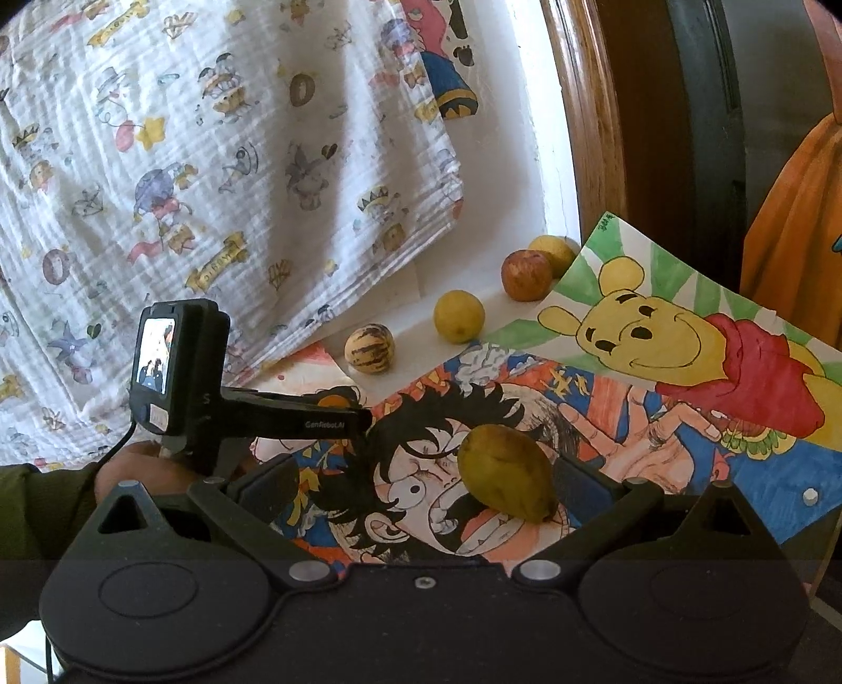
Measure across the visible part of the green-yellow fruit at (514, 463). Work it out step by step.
Physical size ≈ 5.2 cm
Edge pixels: (493, 510), (528, 435)
Size in the image = √((528 - 493)² + (510 - 435)²) = 83 px
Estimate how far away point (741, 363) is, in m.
0.291
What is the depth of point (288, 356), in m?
0.437
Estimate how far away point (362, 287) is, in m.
0.419
